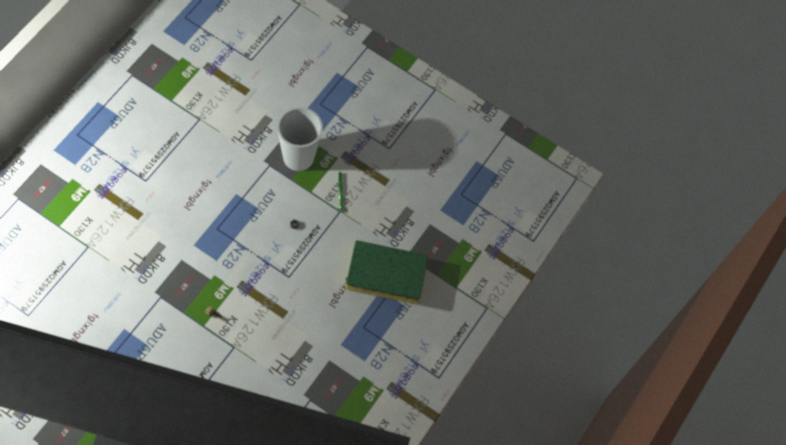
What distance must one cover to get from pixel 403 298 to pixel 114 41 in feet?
2.16

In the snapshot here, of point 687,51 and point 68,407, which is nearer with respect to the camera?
point 68,407

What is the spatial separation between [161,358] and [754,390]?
1.47 m

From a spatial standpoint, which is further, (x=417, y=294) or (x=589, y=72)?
(x=589, y=72)

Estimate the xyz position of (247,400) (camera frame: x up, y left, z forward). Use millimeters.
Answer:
(-181, 149, 1283)

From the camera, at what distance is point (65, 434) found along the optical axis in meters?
1.76

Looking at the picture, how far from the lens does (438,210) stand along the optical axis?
195.8cm

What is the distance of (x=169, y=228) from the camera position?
6.253 ft

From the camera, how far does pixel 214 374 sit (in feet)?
5.97

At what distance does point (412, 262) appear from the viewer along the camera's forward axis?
1891 mm

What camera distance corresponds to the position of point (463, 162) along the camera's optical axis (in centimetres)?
199.7

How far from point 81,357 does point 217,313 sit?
21.60 inches

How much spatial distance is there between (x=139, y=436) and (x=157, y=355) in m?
0.28

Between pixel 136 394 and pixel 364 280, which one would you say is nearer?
pixel 136 394

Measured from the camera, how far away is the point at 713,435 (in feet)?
8.87

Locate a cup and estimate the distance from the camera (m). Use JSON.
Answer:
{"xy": [299, 133], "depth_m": 1.952}

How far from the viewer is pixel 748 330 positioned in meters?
2.81

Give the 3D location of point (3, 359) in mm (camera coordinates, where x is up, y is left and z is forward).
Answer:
(-152, 432, 1396)
